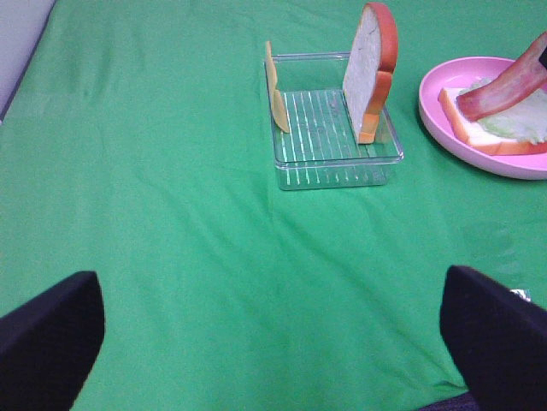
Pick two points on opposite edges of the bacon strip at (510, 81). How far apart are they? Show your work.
Real span: about 3.7 cm
Opposite edges: (503, 71), (523, 98)
Span in pixels = sqrt((523 - 503)^2 + (98 - 71)^2) = 34 px
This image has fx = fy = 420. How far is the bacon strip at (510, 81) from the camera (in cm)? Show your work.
Depth = focal length * real span / span in pixels = 420 * 3.7 / 34 = 45.7 cm
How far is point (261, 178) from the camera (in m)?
0.47
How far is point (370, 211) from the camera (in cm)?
44.4
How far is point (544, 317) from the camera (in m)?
0.09
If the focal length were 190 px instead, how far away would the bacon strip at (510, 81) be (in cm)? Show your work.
Depth = focal length * real span / span in pixels = 190 * 3.7 / 34 = 20.7 cm
